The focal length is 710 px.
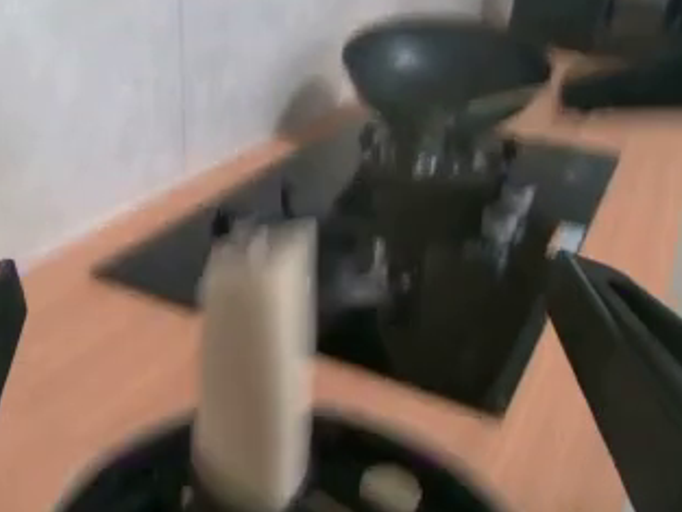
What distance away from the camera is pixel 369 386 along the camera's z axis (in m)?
0.609

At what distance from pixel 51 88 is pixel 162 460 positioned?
0.573m

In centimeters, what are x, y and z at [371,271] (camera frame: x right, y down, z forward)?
(3.1, 1.7, 79.3)

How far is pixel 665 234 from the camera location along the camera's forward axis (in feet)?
3.172

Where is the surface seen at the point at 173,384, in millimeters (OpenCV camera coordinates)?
(-143, 109, 583)

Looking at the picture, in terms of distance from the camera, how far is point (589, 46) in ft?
5.291

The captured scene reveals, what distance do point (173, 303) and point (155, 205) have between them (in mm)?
240

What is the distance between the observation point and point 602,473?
54.9 cm

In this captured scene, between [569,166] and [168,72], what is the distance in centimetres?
63.2

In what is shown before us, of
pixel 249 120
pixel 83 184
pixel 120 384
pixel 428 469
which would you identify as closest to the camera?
pixel 428 469

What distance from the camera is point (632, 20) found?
5.430 ft

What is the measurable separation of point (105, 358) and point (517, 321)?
414 mm

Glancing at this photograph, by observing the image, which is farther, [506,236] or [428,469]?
[506,236]

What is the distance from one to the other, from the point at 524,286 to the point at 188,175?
0.464 metres

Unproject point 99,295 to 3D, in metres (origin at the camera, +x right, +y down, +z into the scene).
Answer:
(-0.252, 0.040, 0.708)

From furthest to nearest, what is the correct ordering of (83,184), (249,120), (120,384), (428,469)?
(249,120)
(83,184)
(120,384)
(428,469)

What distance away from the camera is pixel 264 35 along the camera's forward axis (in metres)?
1.063

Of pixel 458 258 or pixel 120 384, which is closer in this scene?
pixel 120 384

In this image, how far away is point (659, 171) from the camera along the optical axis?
3.910 ft

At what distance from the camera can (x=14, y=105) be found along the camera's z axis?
649 mm

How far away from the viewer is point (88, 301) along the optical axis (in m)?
0.693

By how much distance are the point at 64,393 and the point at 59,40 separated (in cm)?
35.7

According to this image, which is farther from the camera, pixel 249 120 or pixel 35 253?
pixel 249 120
